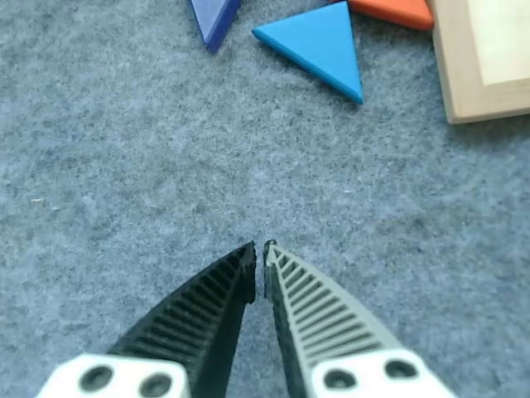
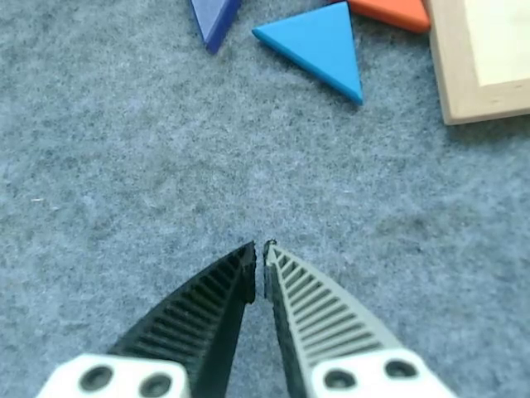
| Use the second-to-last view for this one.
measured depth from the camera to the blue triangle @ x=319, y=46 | 0.12 meters |
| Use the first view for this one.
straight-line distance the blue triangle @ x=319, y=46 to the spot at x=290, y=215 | 0.06 meters |
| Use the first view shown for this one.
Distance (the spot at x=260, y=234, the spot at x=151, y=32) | 0.09 meters |
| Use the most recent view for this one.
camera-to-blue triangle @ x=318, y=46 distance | 0.12 meters |
